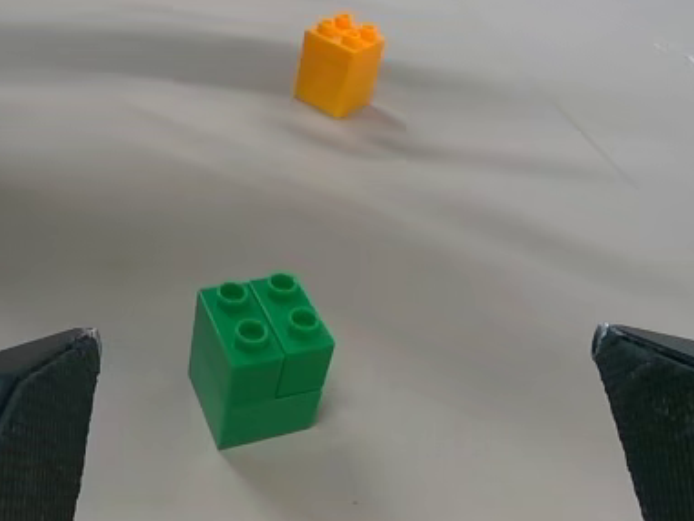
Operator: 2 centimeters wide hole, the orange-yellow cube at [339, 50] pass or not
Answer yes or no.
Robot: no
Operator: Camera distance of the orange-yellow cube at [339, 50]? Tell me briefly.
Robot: The camera is separated from the orange-yellow cube at [339, 50] by 34.6 centimeters.
